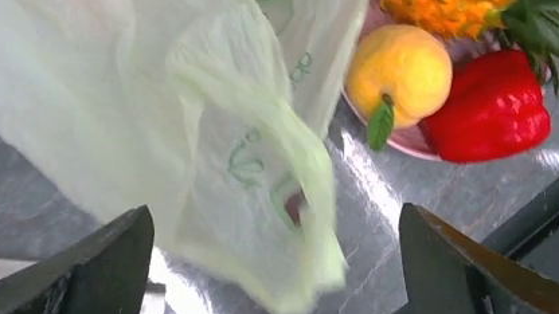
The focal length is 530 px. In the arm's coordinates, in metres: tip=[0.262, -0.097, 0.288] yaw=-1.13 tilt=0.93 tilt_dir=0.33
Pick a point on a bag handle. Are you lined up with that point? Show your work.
Bag handle: pixel (293, 163)
Spot straight below the gripper: (255, 205)
Error right in the image ~ 0.009 m
Error up in the image ~ 0.015 m
Image right, in the arm's axes = (cos(yaw), sin(yaw)) = (cos(-1.13), sin(-1.13)) = (0.427, -0.904)
Image up, in the arm's axes = (-sin(yaw), cos(yaw)) = (0.904, 0.427)
Move = error right * image right + error up * image up = 0.009 * (0.427, -0.904) + 0.015 * (0.904, 0.427) = (0.017, -0.002) m
New position = tip + move = (0.262, -0.097) + (0.017, -0.002) = (0.279, -0.099) m
Distance to move = sqrt(0.017**2 + (-0.002)**2) = 0.017 m
Lined up (within 0.02 m)? 0.017 < 0.02, so yes
